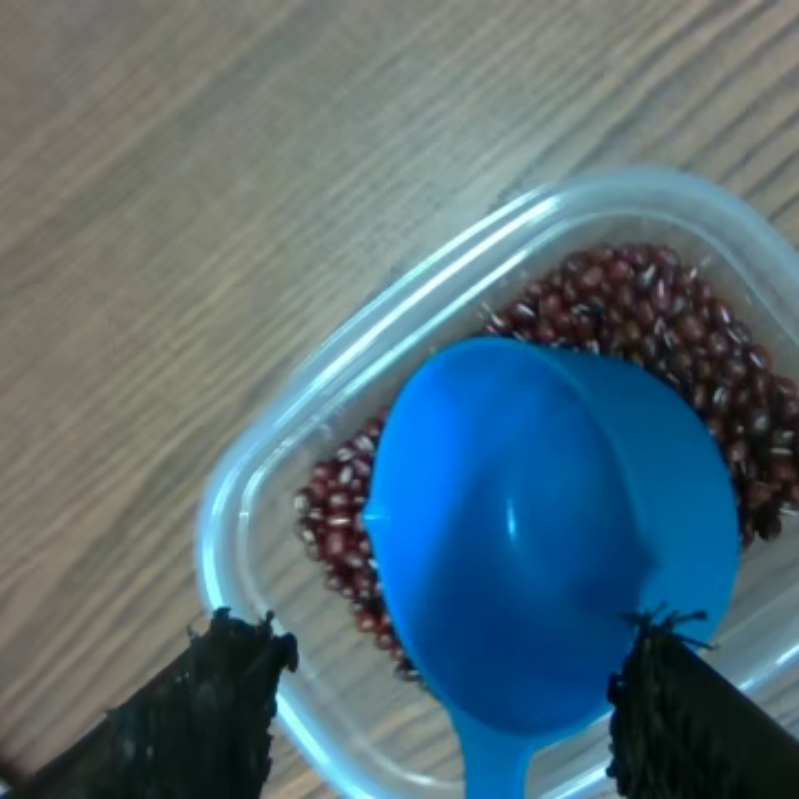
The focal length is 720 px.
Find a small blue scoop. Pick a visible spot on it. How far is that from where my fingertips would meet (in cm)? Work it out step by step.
Where the fingertips would meet: at (453, 660), depth ≈ 9.5 cm
Small blue scoop: at (553, 511), depth ≈ 18.7 cm
Ahead = object depth - fingertip depth = 18.7 - 9.5 = 9.2 cm
Right of the fingertips ≈ 2.6 cm
Down from the fingertips ≈ -0.5 cm
Straight-line distance = sqrt(ahead^2 + right^2 + down^2) = sqrt(9.2^2 + 2.6^2 + (-0.5)^2) = 9.6 cm
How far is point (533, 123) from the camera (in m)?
0.228
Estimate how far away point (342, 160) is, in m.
0.239
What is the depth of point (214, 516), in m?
0.176
